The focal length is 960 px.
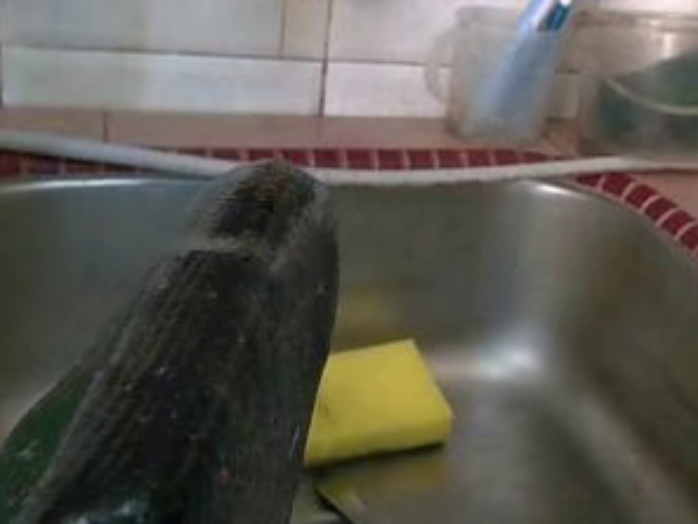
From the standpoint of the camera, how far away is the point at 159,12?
57.2 centimetres

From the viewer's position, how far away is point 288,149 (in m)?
0.563

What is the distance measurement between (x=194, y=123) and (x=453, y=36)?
17.0cm

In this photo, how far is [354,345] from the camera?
606 millimetres

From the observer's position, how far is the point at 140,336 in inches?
2.80

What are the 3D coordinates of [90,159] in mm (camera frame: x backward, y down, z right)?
(-522, -56, -135)

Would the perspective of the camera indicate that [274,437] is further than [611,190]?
No

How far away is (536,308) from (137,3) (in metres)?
0.307

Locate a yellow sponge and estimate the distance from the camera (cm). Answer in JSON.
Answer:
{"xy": [376, 397], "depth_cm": 57.3}

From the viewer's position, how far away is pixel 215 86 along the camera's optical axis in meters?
0.601

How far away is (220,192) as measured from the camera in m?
0.096

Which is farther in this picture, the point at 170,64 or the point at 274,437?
the point at 170,64

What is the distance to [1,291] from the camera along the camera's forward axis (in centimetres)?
51.2

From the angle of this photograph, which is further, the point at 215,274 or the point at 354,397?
the point at 354,397

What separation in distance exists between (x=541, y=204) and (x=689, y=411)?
0.505ft

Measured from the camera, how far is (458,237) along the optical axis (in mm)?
587

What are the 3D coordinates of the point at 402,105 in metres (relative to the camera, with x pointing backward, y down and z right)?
(-0.637, -0.107, 0.036)

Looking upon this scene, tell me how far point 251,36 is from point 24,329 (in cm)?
21.3
